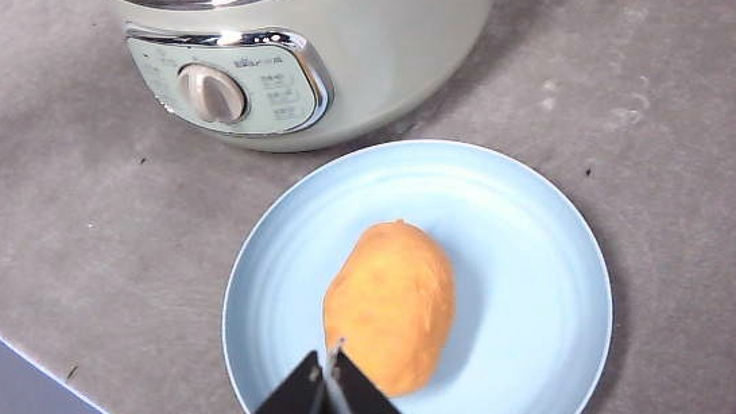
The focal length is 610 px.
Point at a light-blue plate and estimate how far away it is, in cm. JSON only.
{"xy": [533, 266], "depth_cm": 32.9}
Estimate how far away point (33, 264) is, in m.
0.434
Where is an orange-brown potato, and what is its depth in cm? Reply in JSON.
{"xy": [391, 304], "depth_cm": 28.7}
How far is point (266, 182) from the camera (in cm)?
41.4
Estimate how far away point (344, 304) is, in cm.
29.5
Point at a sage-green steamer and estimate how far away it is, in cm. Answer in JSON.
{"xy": [396, 50], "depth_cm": 33.8}
